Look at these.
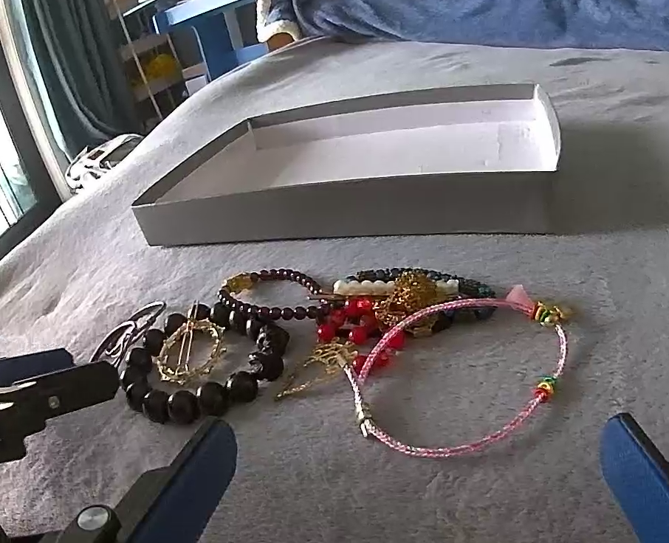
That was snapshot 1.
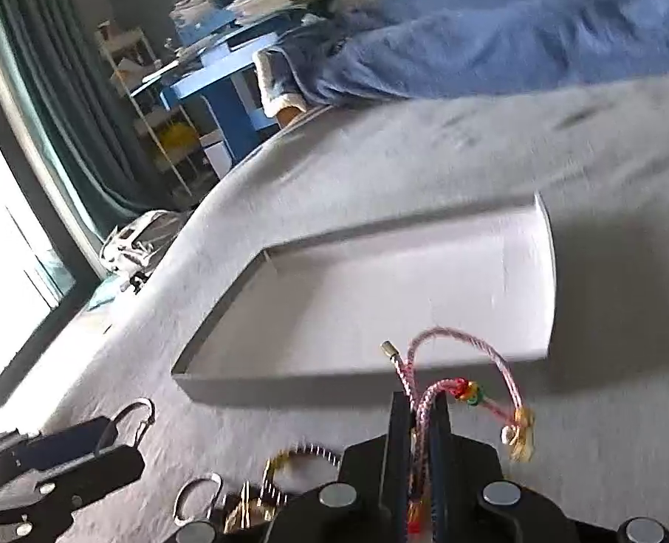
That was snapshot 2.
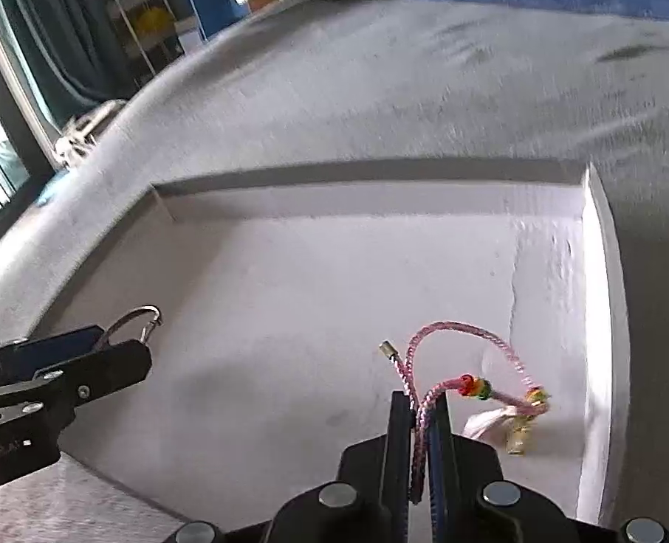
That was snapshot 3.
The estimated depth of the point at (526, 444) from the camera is 0.139 metres.
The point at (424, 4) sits 0.680 metres from the camera.
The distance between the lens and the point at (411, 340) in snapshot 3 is 0.188 metres.
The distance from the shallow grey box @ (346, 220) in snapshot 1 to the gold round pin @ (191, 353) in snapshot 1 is 0.112 metres.
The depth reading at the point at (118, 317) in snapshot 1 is 0.271 metres.
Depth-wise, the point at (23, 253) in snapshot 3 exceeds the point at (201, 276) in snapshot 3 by 0.116 metres.
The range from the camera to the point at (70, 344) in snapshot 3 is 0.200 metres.
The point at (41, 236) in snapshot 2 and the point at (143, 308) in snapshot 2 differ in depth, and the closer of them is the point at (143, 308) in snapshot 2.
